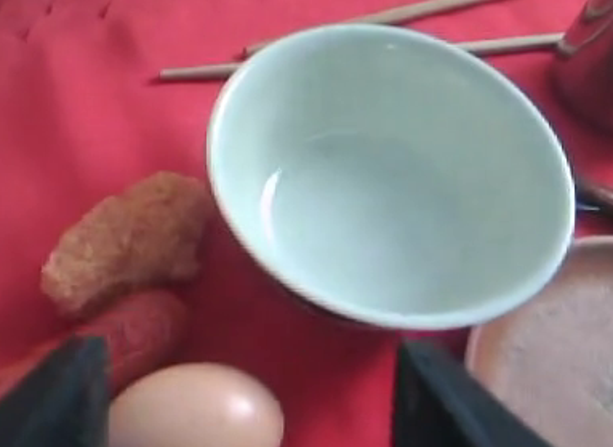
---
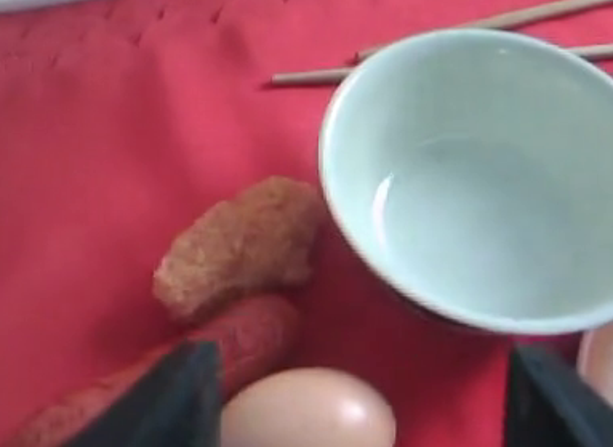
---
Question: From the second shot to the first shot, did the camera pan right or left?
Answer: right

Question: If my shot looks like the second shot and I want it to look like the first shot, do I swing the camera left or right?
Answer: right

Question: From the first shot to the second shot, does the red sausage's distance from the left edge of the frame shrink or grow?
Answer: grow

